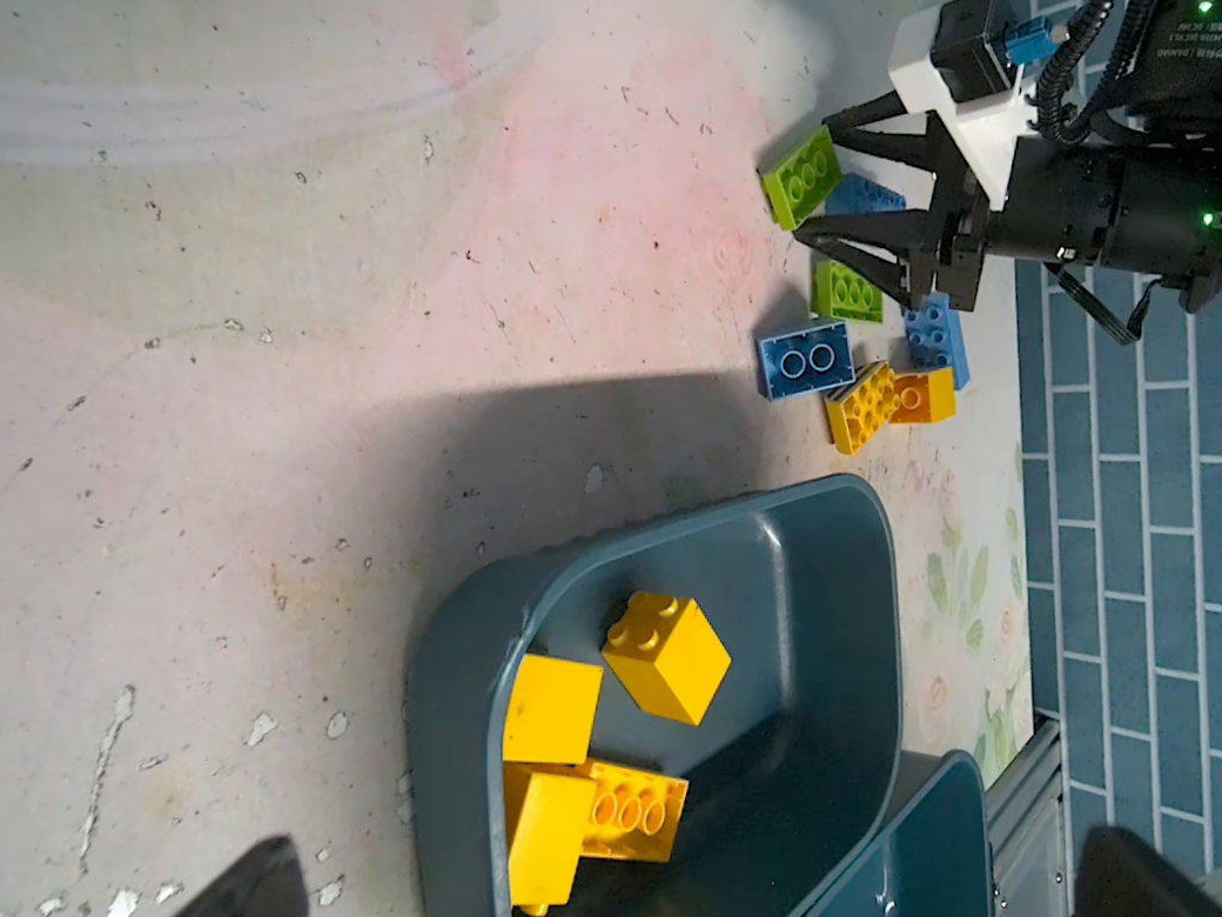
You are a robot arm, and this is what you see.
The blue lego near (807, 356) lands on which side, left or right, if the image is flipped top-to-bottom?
Right.
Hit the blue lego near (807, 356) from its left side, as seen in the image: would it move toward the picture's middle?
No.
